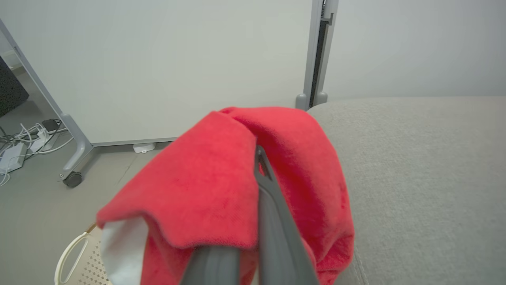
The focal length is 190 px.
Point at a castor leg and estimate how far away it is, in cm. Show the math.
Position in the image: (73, 177)
Edge pixels: (67, 186), (80, 172)
Apparent size = √((80 − 67)² + (186 − 172)²) = 19 px
Actual size ≈ 7.0 cm
Distance from the camera = focal length × actual size / apparent size = 190 × 7.0 / 19 = 70.0 cm
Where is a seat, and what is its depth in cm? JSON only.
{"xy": [415, 158], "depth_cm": 27.8}
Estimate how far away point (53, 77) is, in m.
0.657
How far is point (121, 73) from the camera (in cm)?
66.0
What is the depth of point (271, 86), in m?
0.708
